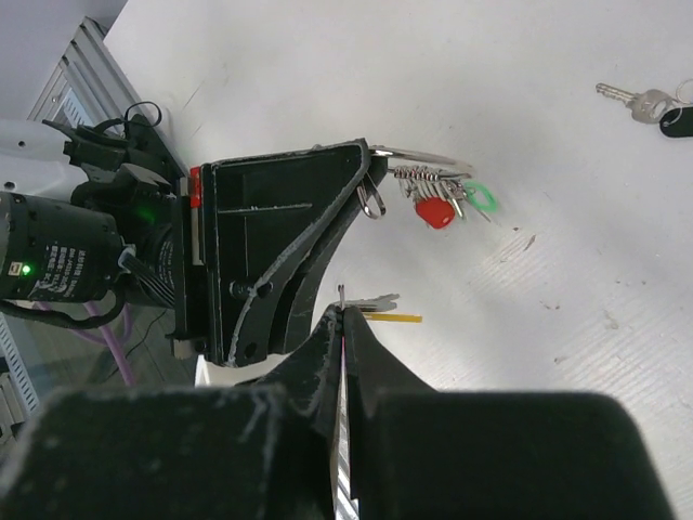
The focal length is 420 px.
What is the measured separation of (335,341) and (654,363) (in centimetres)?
31.6

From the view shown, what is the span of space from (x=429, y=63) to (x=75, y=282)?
0.344 m

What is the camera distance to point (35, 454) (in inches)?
1.23

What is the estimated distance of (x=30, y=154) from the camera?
1.223ft

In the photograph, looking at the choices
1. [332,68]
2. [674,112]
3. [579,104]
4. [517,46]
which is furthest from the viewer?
[332,68]

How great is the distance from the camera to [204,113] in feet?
1.707

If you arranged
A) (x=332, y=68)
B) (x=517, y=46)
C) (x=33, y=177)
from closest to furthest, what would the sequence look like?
(x=33, y=177) → (x=517, y=46) → (x=332, y=68)

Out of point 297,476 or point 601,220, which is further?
point 601,220

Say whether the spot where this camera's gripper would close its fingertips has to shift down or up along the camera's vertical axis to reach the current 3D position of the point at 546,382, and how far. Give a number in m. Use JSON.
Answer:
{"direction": "down", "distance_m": 0.081}

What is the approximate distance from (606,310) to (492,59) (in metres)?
0.234

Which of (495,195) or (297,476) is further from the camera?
(495,195)

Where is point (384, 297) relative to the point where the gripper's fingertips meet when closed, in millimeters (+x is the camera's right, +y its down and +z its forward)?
(36, 15, 250)

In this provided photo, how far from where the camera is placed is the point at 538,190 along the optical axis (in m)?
0.351

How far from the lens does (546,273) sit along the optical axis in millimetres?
346

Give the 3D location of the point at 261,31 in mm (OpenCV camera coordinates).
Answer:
(-100, -267, 484)

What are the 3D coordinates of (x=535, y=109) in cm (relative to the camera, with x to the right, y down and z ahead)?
(15.8, -12.9, 35.3)

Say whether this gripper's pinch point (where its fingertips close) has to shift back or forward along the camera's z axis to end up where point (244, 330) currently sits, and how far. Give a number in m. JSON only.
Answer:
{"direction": "forward", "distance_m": 0.052}

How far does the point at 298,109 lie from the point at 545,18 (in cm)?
24.8

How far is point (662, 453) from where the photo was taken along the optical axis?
30.8 cm

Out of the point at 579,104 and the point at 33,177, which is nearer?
the point at 33,177

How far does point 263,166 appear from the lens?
19.7 cm

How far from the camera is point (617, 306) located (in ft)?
1.061

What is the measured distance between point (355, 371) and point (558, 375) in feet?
1.025

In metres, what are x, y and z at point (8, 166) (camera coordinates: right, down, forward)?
(-0.217, -0.062, 0.267)

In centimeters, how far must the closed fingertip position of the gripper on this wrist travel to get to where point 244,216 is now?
8.9

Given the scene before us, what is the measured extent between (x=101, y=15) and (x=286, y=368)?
0.784 metres

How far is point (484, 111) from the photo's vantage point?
372mm
